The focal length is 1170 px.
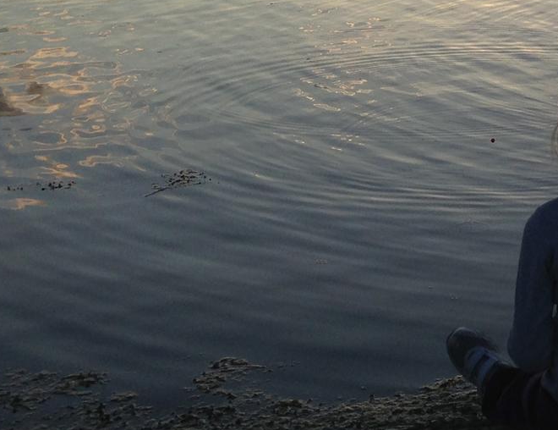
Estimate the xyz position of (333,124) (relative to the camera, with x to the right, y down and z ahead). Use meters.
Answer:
(0.41, -0.67, 8.71)

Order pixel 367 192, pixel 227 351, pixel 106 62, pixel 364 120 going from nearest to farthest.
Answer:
1. pixel 227 351
2. pixel 367 192
3. pixel 364 120
4. pixel 106 62

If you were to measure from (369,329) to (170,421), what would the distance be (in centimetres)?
116

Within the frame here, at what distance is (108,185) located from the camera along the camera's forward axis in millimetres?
7567

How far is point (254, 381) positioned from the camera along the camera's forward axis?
196 inches

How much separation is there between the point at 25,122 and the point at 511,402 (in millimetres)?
6533

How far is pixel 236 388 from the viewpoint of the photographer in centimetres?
493

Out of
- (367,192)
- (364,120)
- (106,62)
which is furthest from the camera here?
(106,62)

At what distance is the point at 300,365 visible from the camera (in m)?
5.10

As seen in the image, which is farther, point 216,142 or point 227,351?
point 216,142

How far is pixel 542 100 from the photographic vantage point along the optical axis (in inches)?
353

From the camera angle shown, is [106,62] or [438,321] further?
[106,62]

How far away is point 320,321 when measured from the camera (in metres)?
5.52

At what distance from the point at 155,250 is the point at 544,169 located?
8.76 feet

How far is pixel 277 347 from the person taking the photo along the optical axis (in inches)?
208

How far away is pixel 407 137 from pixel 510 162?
35.3 inches

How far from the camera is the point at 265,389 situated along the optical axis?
193 inches

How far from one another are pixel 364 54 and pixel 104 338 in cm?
568

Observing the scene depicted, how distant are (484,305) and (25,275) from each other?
8.06ft

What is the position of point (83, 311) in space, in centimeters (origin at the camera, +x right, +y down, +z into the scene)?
(-96, 48, 577)

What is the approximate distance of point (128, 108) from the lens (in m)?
9.26

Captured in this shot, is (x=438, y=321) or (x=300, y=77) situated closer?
(x=438, y=321)

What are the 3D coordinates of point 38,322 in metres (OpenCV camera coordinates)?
(-1.17, 0.52, 5.69)
